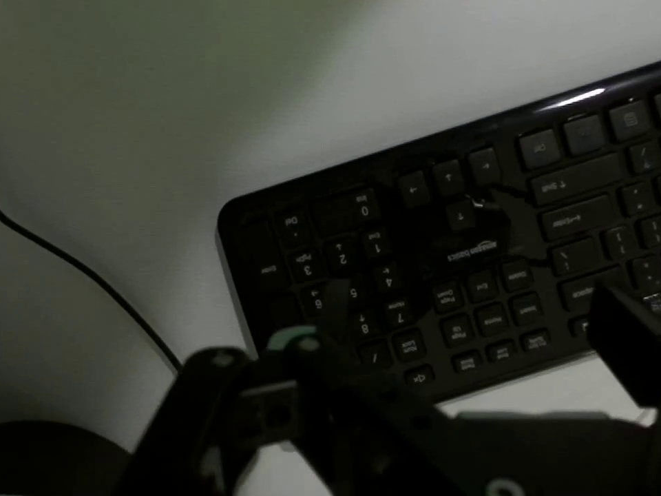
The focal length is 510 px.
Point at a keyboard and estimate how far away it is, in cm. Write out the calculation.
Position in the image: (628, 183)
Edges: (508, 111), (585, 354)
Span in pixels = √((585 − 508)² + (354 − 111)²) = 255 px
Physical span ≈ 13.4 cm
Distance = focal length × physical span ÷ span in pixels = 510 × 13.4 ÷ 255 = 26.8 cm
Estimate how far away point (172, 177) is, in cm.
26.8
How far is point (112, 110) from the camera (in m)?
0.262
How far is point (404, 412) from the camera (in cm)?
8.8
